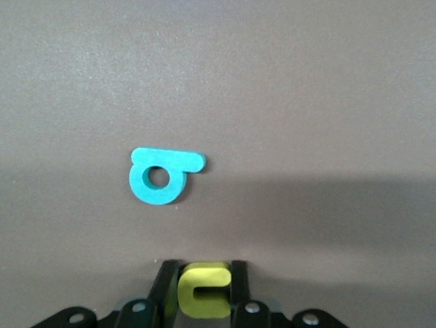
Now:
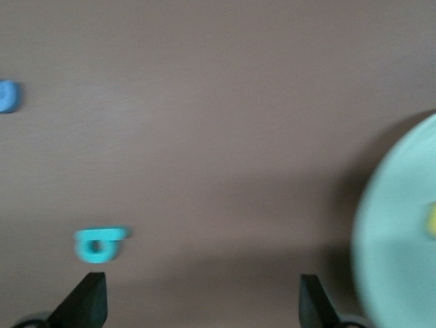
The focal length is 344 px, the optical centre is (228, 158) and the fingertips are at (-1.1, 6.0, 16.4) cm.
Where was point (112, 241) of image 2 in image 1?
[183, 172]
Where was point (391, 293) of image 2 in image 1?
out of view
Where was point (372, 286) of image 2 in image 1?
out of view
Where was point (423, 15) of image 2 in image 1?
out of view
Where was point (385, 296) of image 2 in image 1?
out of view
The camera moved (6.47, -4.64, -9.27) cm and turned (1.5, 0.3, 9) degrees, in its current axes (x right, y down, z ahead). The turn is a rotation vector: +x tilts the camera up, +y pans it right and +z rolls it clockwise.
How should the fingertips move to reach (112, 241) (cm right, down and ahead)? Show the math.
Same point in image 1: (183, 172)
Lens distortion: small
Corrected for the turn = (183, 172) rotated by (-1.5, -0.3, -9) degrees = (185, 188)
Disparity in x = 185 - 112 = 73 px
Pixels from centre = 185 - 228 = -43 px
Depth = (focal length × move right - pixels from centre × move ahead) / disparity = (344 × 6.47 - (-43) × (-9.27)) / 73 = (2225.68 - 398.61) / 73 = 1827.07 / 73 = 25.0 cm
Right of the camera = (x - centre x) × depth / focal length = (112 - 228) × 25.0 / 344 = -8.4 cm
Down from the camera = (y - centre y) × depth / focal length = (241 - 158) × 25.0 / 344 = 6.0 cm
From the fingertips = (right, down, depth) - fingertips = (-8.4, 6.0, 25.0) - (-1.1, 6.0, 16.4) = (-7.3, 0.0, 8.6) cm
Would closing now pinch that exact spot? no
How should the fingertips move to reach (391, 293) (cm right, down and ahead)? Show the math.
Same point in image 1: out of view, so can't triangulate
Depth ≈ 23.5 cm
Right of the camera ≈ 11.3 cm
Down from the camera ≈ 9.4 cm
From the fingertips = (right, down, depth) - fingertips = (11.3, 9.4, 23.5) - (-1.1, 6.0, 16.4) = (12.4, 3.4, 7.1) cm
Would closing now pinch that exact spot? no
